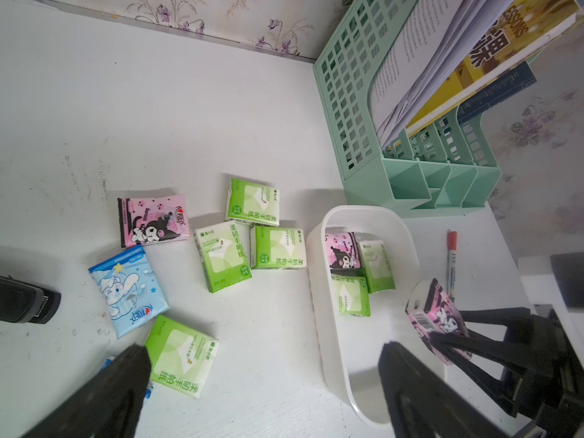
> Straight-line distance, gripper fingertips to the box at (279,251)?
23.3cm
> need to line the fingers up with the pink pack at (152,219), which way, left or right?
Left
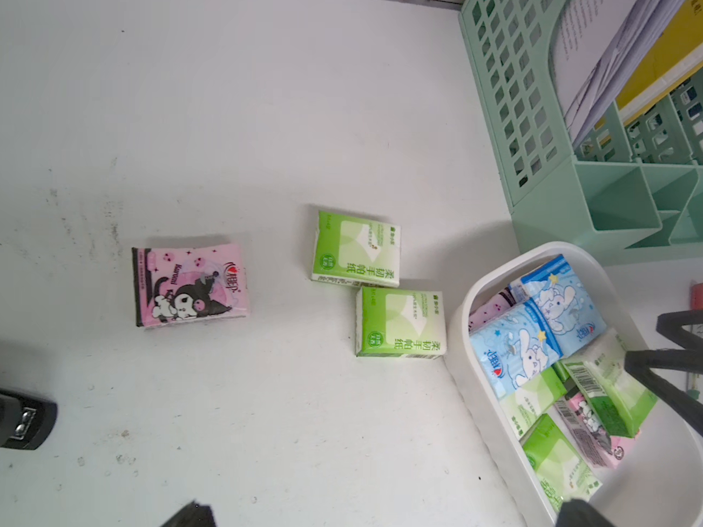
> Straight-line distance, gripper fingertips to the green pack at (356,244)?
23.6cm
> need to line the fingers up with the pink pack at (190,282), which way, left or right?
Left
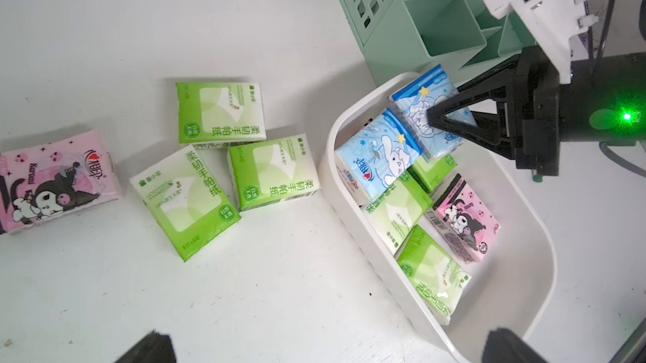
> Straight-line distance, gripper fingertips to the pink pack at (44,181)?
24.9cm
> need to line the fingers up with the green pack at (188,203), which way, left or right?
Left
